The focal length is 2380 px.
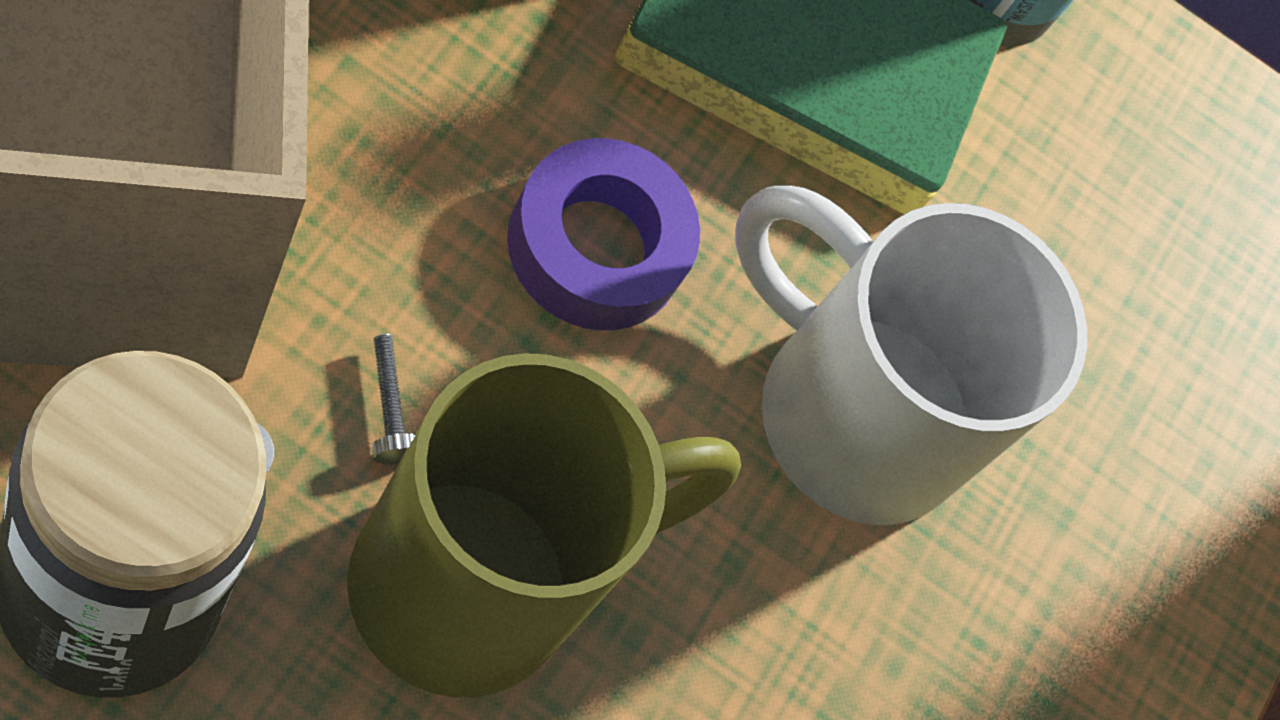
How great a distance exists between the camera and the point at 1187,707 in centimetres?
74.4

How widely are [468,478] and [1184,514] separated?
0.24 m

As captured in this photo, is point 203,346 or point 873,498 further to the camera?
point 873,498

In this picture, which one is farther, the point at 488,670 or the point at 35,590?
the point at 488,670

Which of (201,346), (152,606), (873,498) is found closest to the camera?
(152,606)

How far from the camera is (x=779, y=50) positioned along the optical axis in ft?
2.51

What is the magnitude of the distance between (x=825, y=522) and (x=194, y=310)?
207mm

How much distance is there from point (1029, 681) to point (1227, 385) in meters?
0.13

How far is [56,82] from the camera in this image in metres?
0.71

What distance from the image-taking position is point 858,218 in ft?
2.56

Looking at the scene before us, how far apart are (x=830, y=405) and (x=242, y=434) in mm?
194

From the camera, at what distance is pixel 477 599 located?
1.974 feet

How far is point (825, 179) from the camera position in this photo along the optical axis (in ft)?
2.56

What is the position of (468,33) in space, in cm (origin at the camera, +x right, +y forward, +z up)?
(-5.5, 76.4, 10.5)

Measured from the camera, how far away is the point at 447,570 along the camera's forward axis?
0.60 metres

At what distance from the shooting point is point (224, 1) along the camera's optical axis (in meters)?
0.74

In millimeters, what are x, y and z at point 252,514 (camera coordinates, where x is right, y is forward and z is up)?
(-93, 568, -37)
